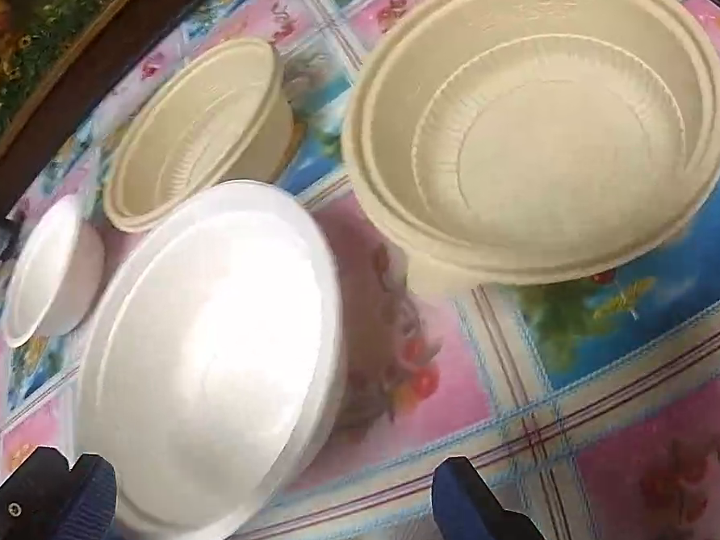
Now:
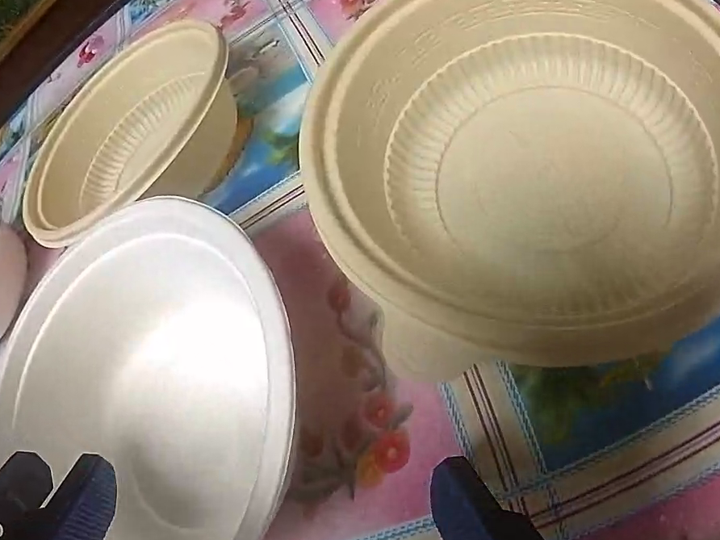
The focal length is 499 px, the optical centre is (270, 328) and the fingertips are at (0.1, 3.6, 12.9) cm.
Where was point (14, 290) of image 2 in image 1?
[93, 275]
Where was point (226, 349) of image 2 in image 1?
[287, 306]
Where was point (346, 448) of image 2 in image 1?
[387, 381]
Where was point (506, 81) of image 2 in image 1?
[514, 77]
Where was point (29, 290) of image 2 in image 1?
[110, 273]
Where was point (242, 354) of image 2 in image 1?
[300, 309]
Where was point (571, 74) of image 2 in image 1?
[567, 68]
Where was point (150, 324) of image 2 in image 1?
[223, 289]
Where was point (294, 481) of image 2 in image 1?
[341, 414]
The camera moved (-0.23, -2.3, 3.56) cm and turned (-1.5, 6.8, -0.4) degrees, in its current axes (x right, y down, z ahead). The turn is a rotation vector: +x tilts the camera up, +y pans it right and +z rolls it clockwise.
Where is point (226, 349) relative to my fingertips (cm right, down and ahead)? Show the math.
In image 1: (287, 306)
Lens distortion: small
Without the rotation = (287, 306) rotated by (1.5, -6.8, 0.4) degrees = (228, 293)
Parallax in y = 293 - 349 = -56 px
Pixels from centre = 293 - 328 = -35 px
Depth = (focal length * move down - pixels from centre * move ahead) / parallax = (499 * (-2.3) - (-35) * 3.56) / (-56) = (-1147.7 - (-124.6)) / (-56) = -1023.1 / (-56) = 18.3 cm
Right of the camera = (x - centre x) * depth / focal length = (226 - 270) * 18.3 / 499 = -1.6 cm
Down from the camera = (y - centre y) * depth / focal length = (349 - 328) * 18.3 / 499 = 0.8 cm
Offset = (right, down, depth) - fingertips = (-1.6, 0.8, 18.3) - (0.1, 3.6, 12.9) = (-1.7, -2.8, 5.4) cm
Between the fingers? no
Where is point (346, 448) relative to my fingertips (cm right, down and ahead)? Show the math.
In image 1: (387, 381)
Lens distortion: small
Without the rotation = (387, 381) rotated by (1.5, -6.8, 0.4) degrees = (325, 367)
Parallax in y = 367 - 448 = -81 px
Pixels from centre = 367 - 328 = 39 px
Depth = (focal length * move down - pixels from centre * move ahead) / parallax = (499 * (-2.3) - 39 * 3.56) / (-81) = (-1147.7 - 138.84) / (-81) = -1286.54 / (-81) = 15.9 cm
Right of the camera = (x - centre x) * depth / focal length = (346 - 270) * 15.9 / 499 = 2.4 cm
Down from the camera = (y - centre y) * depth / focal length = (448 - 328) * 15.9 / 499 = 3.8 cm
Offset = (right, down, depth) - fingertips = (2.4, 3.8, 15.9) - (0.1, 3.6, 12.9) = (2.3, 0.2, 3.0) cm
Between the fingers? no
